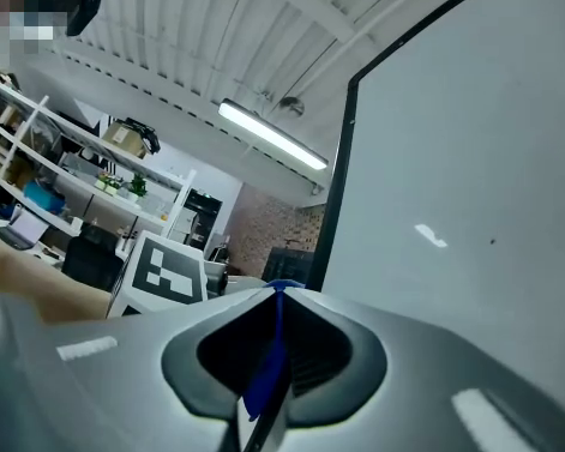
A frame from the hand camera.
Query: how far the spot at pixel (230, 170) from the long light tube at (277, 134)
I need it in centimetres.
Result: 127.4cm
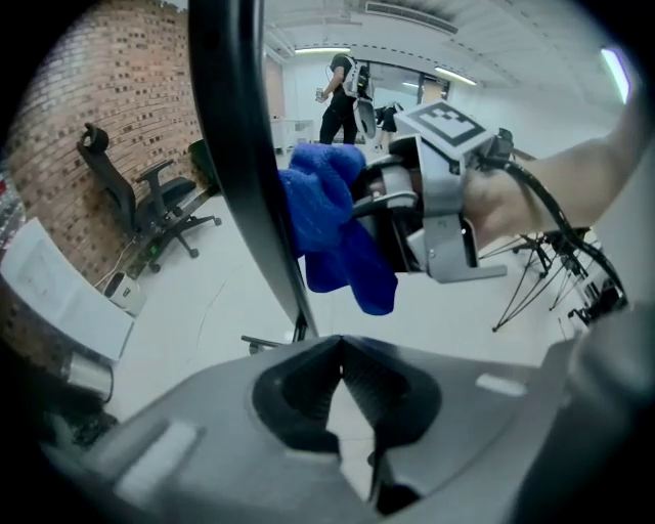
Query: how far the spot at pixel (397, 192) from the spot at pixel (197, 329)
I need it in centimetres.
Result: 91.1cm
